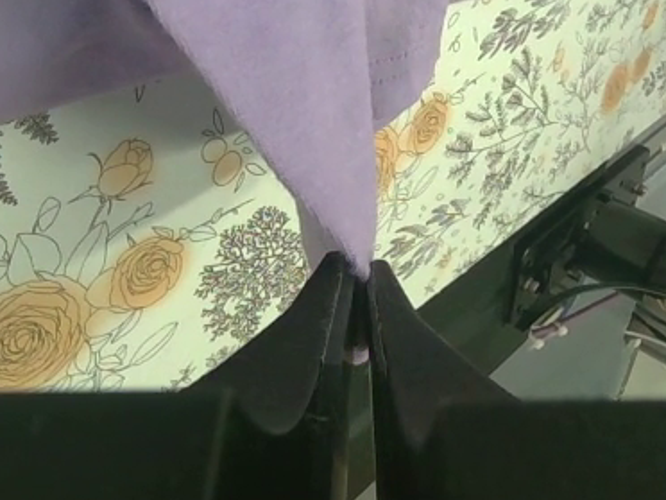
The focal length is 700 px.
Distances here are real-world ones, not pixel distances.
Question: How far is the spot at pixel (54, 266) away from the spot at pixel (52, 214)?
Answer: 1.7 centimeters

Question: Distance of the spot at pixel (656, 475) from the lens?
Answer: 3.2 centimeters

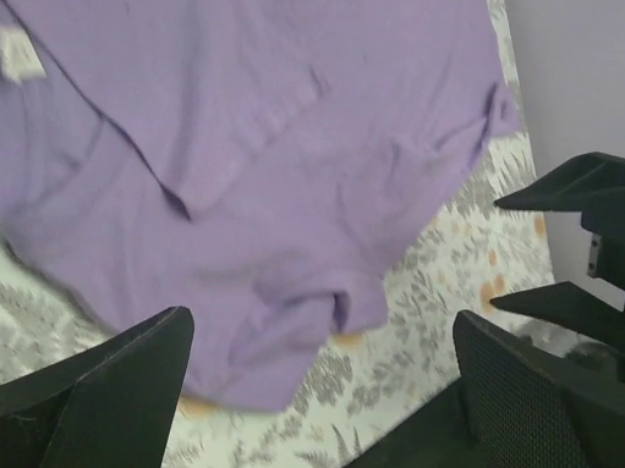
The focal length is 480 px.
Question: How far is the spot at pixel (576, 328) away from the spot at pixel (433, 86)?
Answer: 32.1 centimeters

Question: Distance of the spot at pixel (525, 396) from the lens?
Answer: 9.2 centimeters

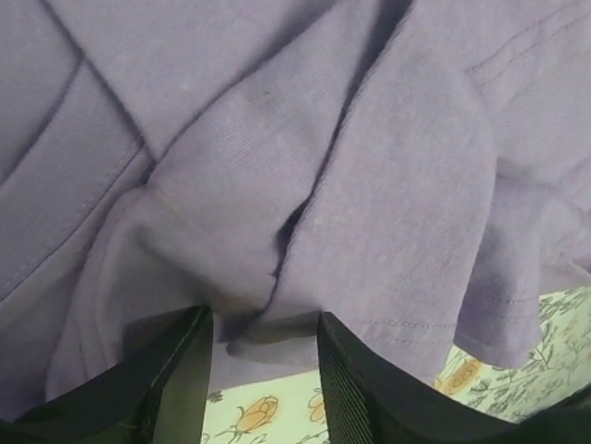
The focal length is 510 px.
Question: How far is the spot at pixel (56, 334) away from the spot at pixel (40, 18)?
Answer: 7.1 centimeters

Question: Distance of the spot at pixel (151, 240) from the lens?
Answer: 10.8 centimeters

